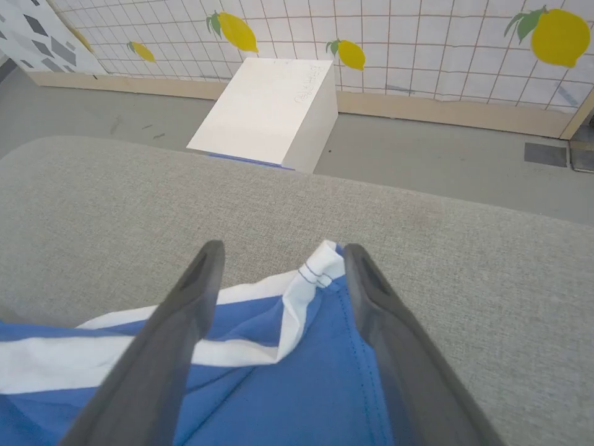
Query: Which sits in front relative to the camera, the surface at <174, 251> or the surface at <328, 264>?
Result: the surface at <328, 264>
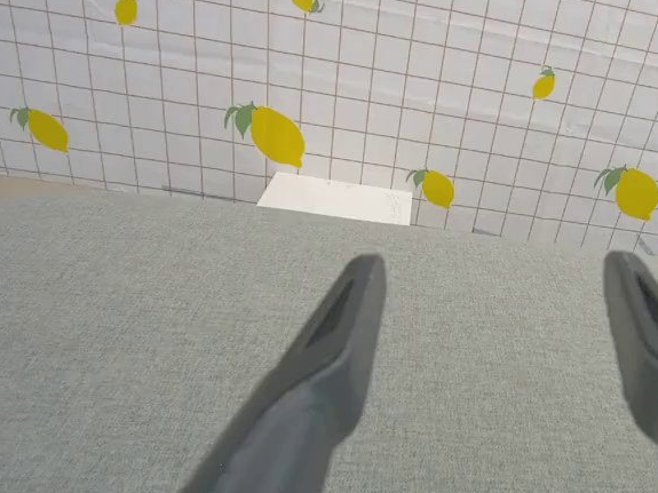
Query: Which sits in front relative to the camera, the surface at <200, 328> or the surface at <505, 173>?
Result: the surface at <200, 328>
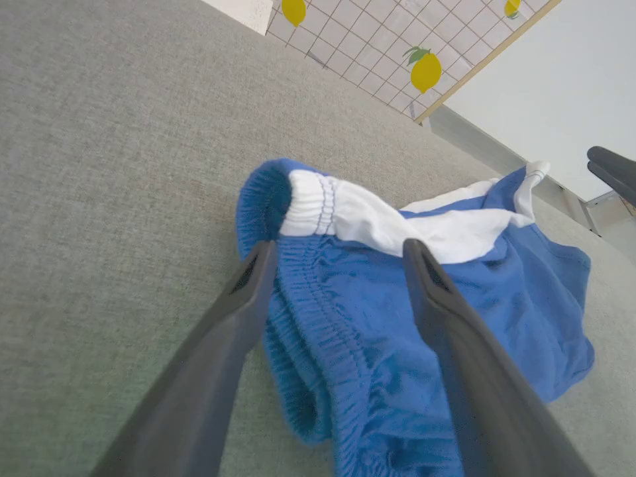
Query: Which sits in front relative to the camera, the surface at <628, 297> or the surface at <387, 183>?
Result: the surface at <387, 183>
